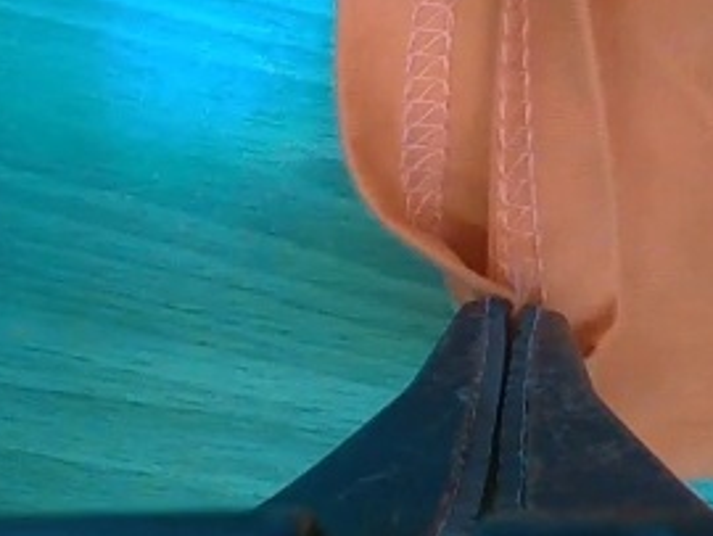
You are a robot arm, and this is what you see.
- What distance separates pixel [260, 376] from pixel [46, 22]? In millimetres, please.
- Around 64 mm.
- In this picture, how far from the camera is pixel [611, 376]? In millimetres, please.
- Around 169 mm.
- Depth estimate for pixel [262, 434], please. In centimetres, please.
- Around 18.2 cm.
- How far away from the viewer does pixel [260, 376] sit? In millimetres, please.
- Around 177 mm.
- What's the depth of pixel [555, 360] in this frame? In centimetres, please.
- Around 11.7 cm.
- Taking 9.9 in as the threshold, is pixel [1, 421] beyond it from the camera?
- No.
